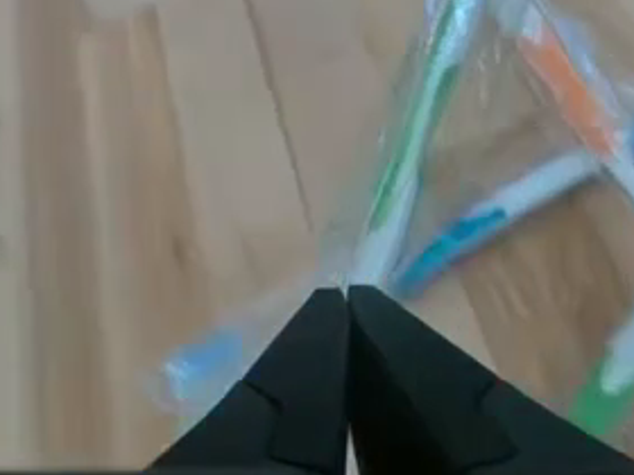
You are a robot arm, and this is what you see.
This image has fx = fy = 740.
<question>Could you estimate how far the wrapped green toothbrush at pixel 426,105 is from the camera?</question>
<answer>approx. 0.274 meters</answer>
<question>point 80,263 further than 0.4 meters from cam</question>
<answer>no</answer>
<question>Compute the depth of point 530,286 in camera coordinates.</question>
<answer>approx. 0.236 meters</answer>
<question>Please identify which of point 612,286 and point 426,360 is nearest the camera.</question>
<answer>point 426,360</answer>
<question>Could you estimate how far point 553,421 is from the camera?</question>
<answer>approx. 0.069 meters</answer>
